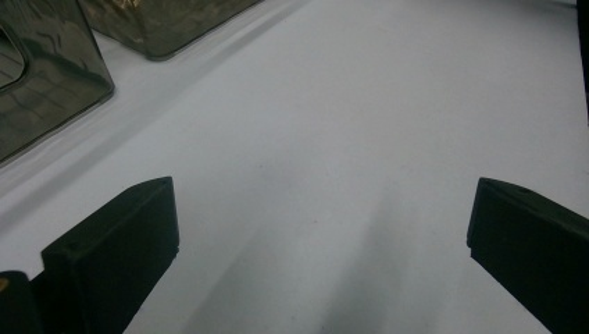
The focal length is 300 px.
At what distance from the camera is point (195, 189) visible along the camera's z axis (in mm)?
143

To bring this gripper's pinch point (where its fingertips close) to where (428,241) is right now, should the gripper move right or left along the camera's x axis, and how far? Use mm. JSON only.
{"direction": "right", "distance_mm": 53}

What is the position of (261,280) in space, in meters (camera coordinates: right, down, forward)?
(-0.013, 0.046, 0.122)

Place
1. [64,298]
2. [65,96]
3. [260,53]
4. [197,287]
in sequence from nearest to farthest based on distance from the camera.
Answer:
[64,298]
[197,287]
[65,96]
[260,53]

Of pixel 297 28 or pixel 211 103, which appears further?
pixel 297 28

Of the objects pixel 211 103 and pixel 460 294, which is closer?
pixel 460 294

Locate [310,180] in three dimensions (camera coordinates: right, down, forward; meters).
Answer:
(0.008, 0.007, 0.154)

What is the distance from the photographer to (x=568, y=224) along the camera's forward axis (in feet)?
0.20

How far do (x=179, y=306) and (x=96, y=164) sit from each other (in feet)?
0.27

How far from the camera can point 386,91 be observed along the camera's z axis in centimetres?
20.5

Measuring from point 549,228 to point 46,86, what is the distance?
0.627 ft

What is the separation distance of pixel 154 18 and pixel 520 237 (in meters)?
0.20

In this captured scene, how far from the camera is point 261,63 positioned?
8.18 inches

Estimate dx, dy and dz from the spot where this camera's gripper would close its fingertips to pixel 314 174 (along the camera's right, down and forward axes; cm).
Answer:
(0.1, -0.4, 4.3)

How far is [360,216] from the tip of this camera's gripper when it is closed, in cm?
4.2

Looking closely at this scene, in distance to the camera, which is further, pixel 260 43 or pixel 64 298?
pixel 260 43

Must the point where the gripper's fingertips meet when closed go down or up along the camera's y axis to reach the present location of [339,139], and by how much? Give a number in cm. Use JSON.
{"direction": "up", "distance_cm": 2.3}

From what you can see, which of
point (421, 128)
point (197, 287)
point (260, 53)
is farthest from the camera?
point (260, 53)

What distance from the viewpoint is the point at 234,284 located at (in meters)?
0.12

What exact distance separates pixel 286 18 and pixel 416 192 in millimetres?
177

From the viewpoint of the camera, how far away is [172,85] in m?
0.18

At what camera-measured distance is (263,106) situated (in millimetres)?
183

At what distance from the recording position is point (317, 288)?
123 mm

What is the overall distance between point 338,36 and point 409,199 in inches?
5.90

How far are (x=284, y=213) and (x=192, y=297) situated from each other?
5.2cm

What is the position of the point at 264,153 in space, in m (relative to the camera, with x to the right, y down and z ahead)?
(-0.016, -0.007, 0.161)

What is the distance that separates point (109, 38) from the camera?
0.672 ft
